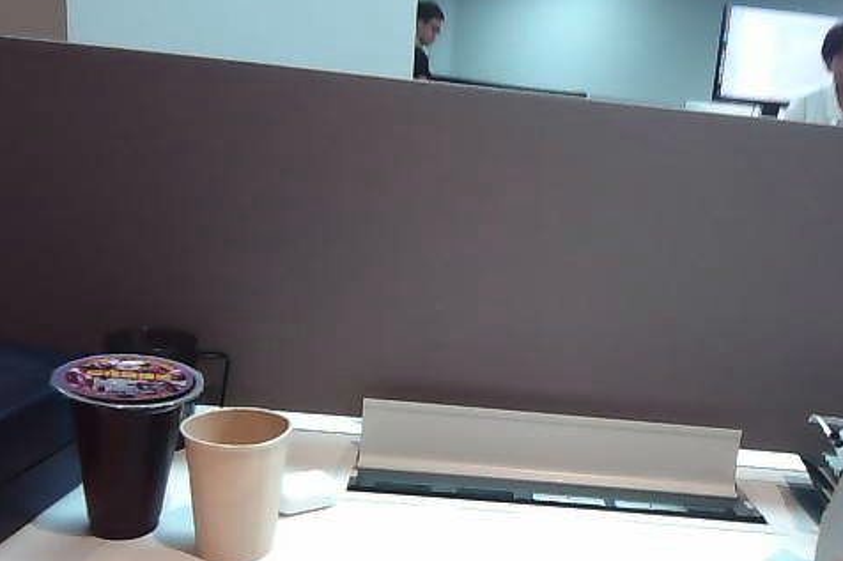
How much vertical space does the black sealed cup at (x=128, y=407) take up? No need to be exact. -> It stands 12 cm high.
